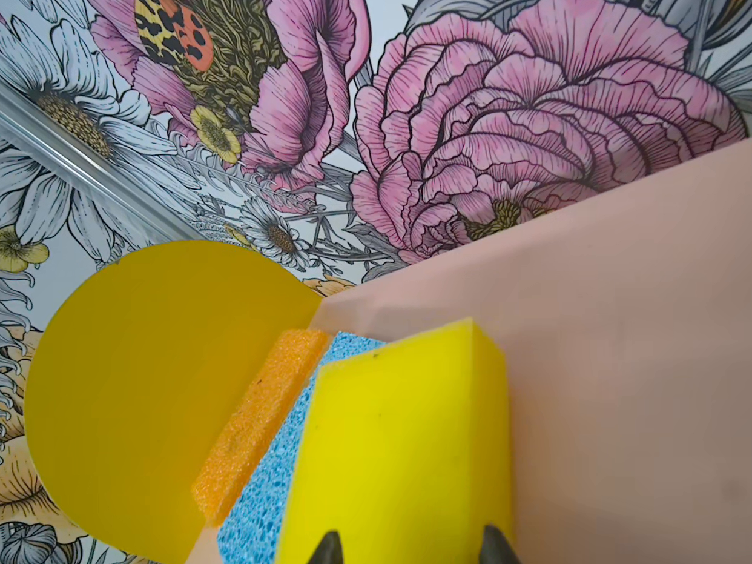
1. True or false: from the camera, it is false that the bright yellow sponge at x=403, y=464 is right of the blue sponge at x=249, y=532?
false
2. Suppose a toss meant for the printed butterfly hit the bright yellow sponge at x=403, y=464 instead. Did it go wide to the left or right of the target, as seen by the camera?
right
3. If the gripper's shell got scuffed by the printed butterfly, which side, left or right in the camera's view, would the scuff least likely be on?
right
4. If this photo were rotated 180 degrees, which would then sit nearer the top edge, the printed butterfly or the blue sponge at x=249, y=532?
the blue sponge
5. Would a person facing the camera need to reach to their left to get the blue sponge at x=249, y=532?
no
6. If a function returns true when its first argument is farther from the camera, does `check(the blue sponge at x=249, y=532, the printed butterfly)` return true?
no
